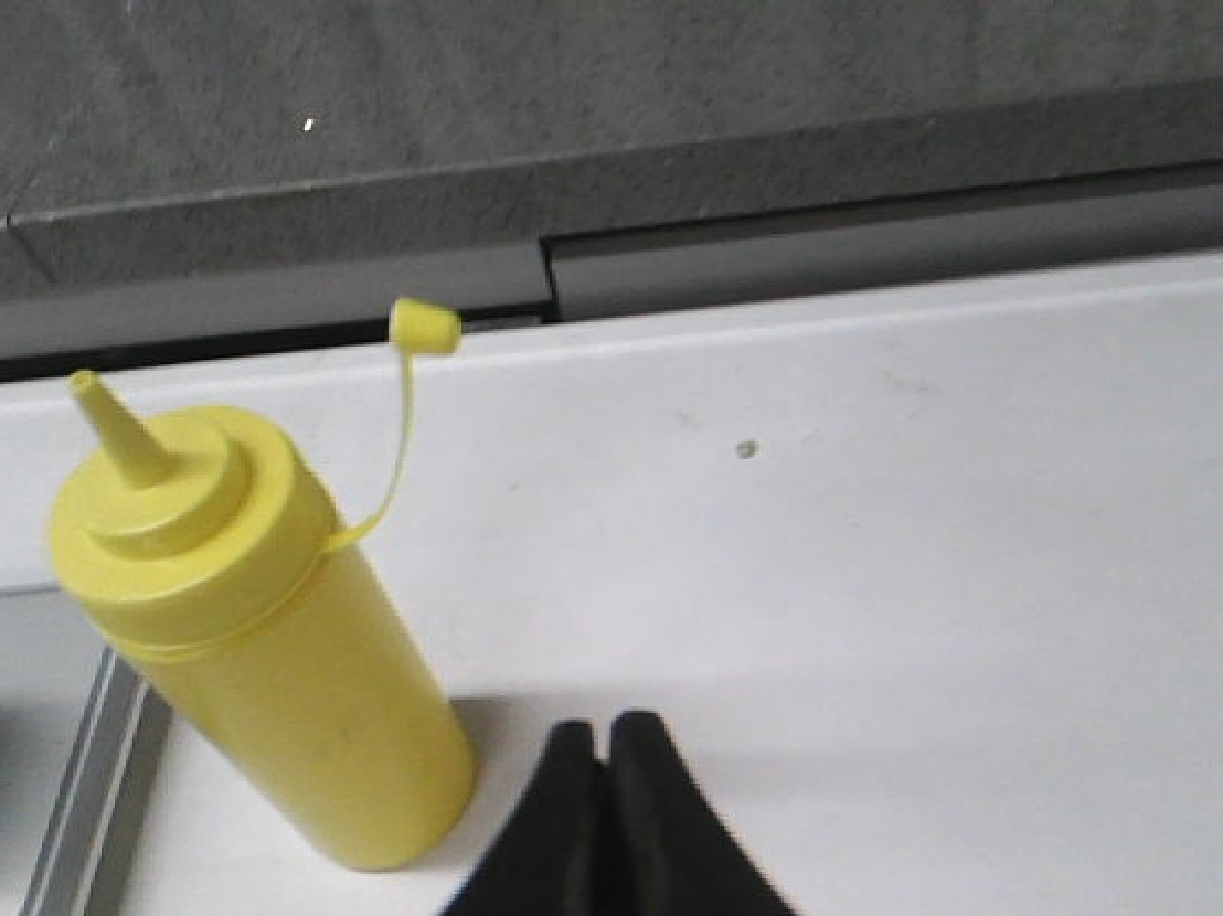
To pick up the bottle at column 201, row 546, how wide is it across? Use a full sentence.

From the image, the width of the bottle at column 201, row 546 is estimated at 6.1 cm.

What is the distance between the camera and the bottle at column 201, row 546? Use a full sentence.

The camera sees the bottle at column 201, row 546 at a depth of 23.9 cm.

Roughly how far is the bottle at column 201, row 546 from the scale at column 16, row 870 in the actual scene? Reply in plain English.

Straight-line distance, the bottle at column 201, row 546 to the scale at column 16, row 870: 17.3 cm.

